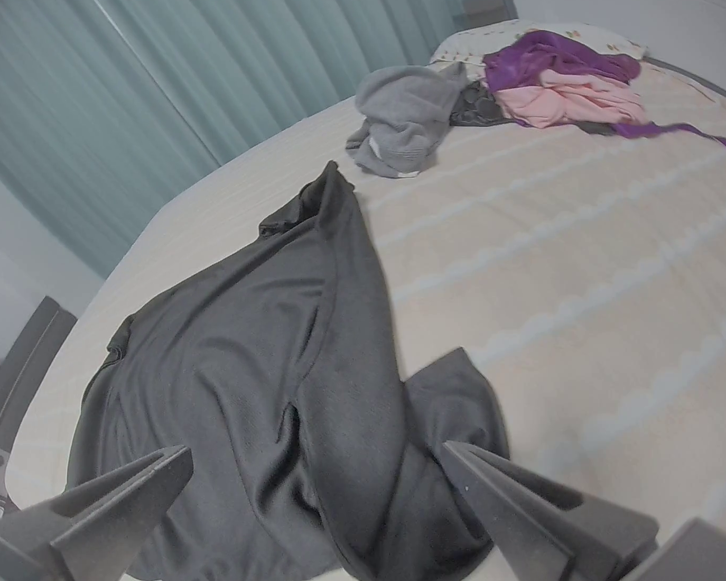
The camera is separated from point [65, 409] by 30 centimetres.
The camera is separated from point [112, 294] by 59 centimetres.
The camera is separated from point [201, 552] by 12 centimetres.
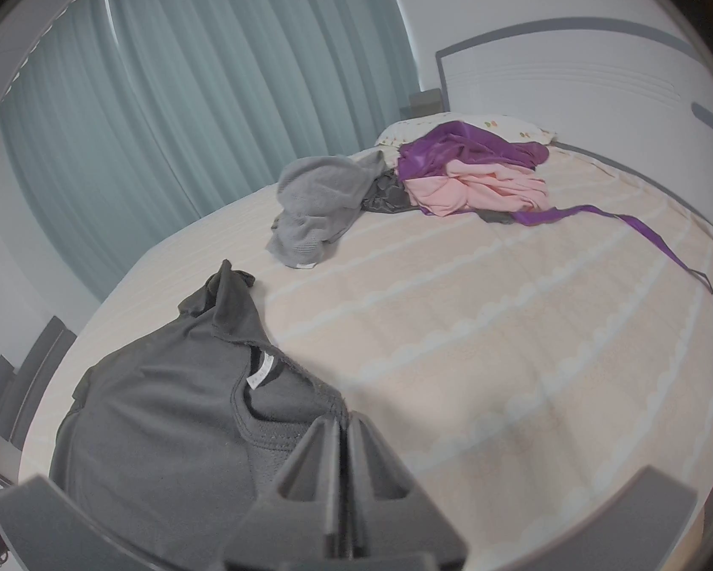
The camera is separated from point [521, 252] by 23 centimetres.
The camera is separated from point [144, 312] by 37 centimetres.
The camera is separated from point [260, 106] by 104 centimetres.
